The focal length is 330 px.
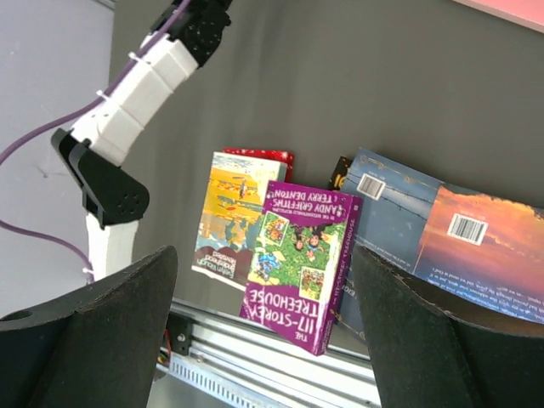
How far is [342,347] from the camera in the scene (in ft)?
1.45

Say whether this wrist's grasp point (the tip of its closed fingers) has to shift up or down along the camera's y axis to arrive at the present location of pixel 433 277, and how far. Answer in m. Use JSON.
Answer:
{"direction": "down", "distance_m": 0.052}

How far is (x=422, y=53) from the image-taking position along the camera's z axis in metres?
0.41

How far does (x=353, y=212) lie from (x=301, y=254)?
3.40 inches

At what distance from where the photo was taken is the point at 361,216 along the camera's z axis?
1.325 feet

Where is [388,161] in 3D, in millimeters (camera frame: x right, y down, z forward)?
(137, -53, 389)

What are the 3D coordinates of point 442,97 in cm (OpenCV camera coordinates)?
(20.2, -12.9, 39.0)

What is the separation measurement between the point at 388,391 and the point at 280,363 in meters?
0.43

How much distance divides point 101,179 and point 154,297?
345 millimetres

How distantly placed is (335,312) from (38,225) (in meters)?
0.71

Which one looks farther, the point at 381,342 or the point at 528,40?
the point at 528,40

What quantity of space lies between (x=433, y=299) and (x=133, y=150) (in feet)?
2.56

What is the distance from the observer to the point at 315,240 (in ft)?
1.35

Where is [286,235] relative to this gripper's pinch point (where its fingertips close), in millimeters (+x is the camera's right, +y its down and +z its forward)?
(23, 17, 291)

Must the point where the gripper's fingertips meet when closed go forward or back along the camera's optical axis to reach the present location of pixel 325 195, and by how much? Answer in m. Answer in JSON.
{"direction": "forward", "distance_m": 0.259}

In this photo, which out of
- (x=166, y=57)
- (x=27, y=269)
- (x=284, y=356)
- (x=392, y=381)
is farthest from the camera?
(x=27, y=269)

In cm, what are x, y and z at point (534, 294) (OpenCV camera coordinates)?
(23.9, 8.0, 30.0)

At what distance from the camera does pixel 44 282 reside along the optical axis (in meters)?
0.78

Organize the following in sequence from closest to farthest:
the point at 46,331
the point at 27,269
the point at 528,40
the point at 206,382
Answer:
the point at 46,331 → the point at 528,40 → the point at 206,382 → the point at 27,269

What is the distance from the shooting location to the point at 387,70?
16.95 inches

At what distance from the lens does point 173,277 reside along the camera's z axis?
14.4 cm

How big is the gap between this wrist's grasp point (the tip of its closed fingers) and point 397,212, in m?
0.27

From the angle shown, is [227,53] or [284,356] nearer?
[284,356]

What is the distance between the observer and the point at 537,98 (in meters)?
0.34

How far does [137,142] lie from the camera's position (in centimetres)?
75.5

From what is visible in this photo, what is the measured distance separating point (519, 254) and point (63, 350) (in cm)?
36.3

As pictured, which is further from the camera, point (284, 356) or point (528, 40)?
point (284, 356)
